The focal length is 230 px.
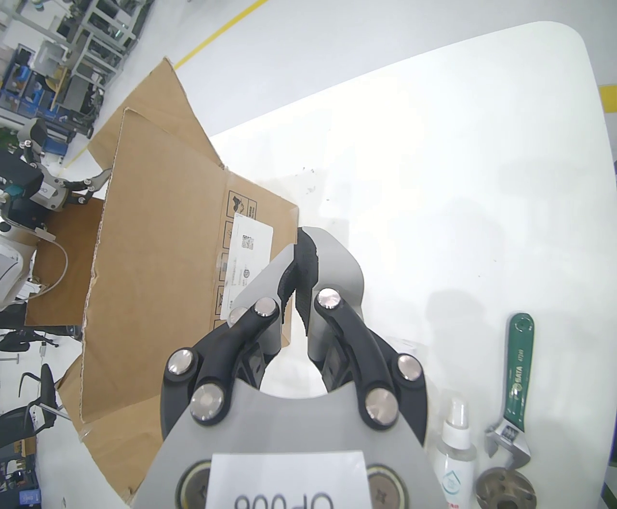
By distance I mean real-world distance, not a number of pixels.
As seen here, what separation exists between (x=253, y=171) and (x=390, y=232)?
31.9cm

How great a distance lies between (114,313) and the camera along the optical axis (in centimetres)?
16.8

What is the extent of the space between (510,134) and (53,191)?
0.63 metres

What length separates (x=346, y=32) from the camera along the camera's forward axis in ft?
3.91

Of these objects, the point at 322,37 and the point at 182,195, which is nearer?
the point at 182,195

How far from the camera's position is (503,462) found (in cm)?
20.4

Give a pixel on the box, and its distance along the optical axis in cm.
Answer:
[158,240], 19.7 cm

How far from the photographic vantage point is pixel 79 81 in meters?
3.87

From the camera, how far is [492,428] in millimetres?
216

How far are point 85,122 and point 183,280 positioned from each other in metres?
5.82

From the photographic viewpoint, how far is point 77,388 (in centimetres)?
30.0

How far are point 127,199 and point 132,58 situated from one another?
5.14m

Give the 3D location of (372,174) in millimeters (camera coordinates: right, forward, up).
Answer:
(108, 339, 106)

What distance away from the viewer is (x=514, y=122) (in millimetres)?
246

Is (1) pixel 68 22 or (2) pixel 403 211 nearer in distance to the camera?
(2) pixel 403 211

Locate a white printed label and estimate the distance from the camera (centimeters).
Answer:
(248, 262), 30.3 centimeters

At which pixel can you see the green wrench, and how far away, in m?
(518, 356), 0.210 m

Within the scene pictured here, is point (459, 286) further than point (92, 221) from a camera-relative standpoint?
No

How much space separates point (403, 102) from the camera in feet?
1.08

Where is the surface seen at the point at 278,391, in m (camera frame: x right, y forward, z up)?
(-0.035, 0.375, -0.241)
